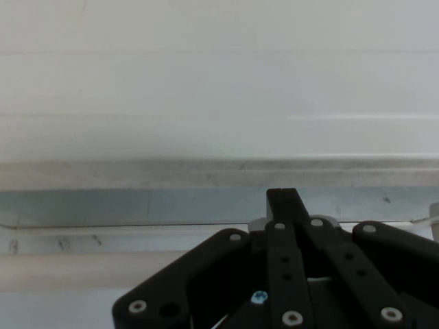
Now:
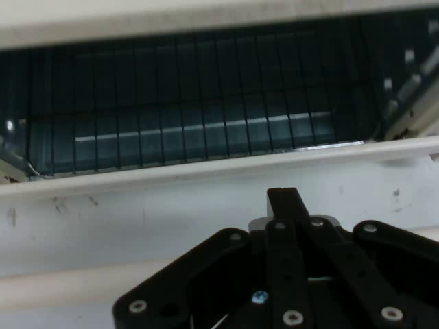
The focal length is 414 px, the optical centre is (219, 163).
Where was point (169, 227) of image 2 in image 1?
hidden
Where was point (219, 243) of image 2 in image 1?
on the gripper
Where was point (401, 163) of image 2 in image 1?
hidden
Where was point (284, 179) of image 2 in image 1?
hidden
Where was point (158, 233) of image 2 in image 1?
hidden
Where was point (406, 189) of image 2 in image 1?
hidden
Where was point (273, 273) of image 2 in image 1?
on the gripper
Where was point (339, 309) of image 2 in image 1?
on the gripper
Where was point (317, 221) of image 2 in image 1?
on the gripper
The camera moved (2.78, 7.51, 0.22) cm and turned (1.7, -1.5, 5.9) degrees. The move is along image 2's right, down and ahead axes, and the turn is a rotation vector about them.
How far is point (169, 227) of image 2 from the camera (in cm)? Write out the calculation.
Match in image 1: hidden, so can't triangulate
Depth by eye ≈ 45.6 cm
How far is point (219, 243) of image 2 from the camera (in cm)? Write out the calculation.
Match in image 1: it moves with the camera, so can't triangulate
Depth by eye ≈ 13.9 cm
